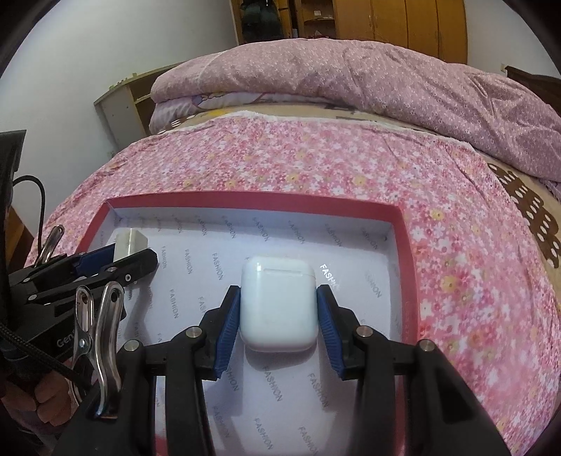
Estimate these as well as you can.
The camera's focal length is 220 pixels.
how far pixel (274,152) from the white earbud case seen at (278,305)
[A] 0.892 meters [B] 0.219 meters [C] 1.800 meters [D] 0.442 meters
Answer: B
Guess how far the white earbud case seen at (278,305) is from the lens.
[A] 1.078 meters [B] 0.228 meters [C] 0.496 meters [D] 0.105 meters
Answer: D
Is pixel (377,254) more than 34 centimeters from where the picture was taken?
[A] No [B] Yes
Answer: A
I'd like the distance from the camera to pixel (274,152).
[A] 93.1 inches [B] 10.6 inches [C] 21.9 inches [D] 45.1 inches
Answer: B
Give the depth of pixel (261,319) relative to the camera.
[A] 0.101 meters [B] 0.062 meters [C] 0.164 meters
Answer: A
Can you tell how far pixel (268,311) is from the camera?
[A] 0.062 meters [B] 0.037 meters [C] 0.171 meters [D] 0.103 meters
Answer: D
